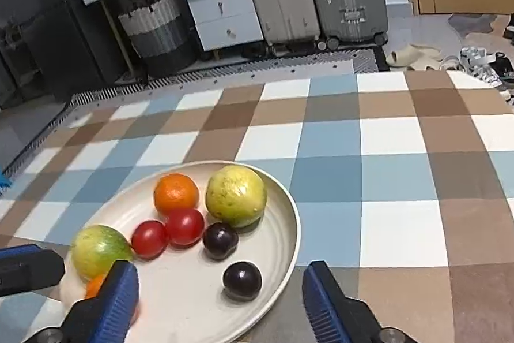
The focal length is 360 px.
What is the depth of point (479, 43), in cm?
129.9
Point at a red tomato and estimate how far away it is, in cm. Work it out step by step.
Location: (150, 239)
Opposite edges: (132, 248), (165, 231)
Size in the image = √((165 - 132)² + (248 - 231)²) = 37 px
True size ≈ 2.8 cm
Depth = focal length × true size / size in the image = 360 × 2.8 / 37 = 27.2 cm
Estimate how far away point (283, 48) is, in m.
1.820
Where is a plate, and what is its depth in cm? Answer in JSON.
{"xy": [185, 320], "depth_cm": 21.5}
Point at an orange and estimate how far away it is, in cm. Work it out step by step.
Location: (176, 191)
Opposite edges: (153, 198), (197, 187)
Size in the image = √((197 - 153)² + (198 - 187)²) = 45 px
True size ≈ 3.6 cm
Depth = focal length × true size / size in the image = 360 × 3.6 / 45 = 28.8 cm
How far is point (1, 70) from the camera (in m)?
2.290
